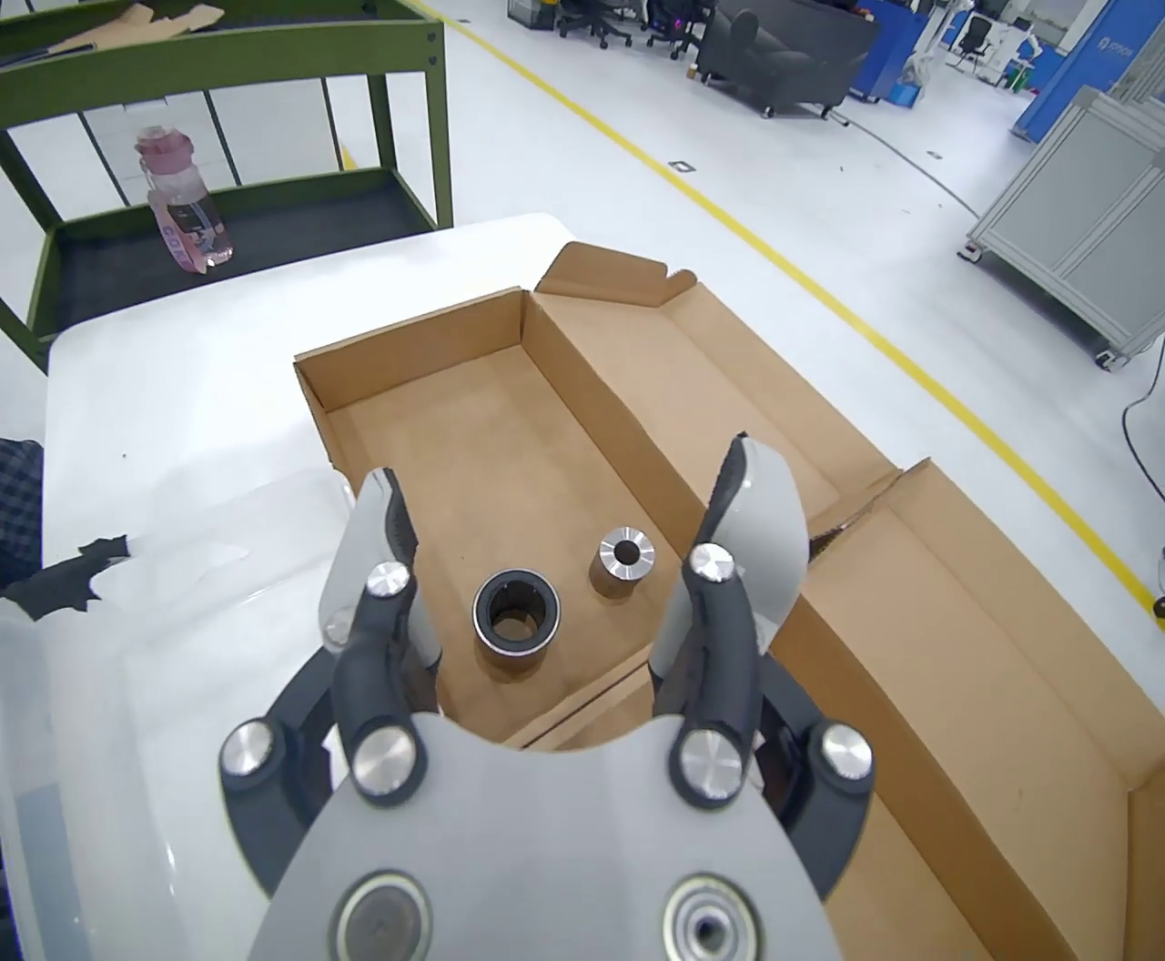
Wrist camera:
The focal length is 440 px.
Input: To place the bottle at the smaller silver cylinder, which direction across the image would it travel, left or right?
Output: right
Input: For reaching the smaller silver cylinder, does the bottle go up or down in the picture?
Output: down
Input: Based on the image, is the bottle more than 70 millimeters across?
Output: yes
Input: With the camera as the reference point, is the bottle farther or closer than the smaller silver cylinder?
Output: farther
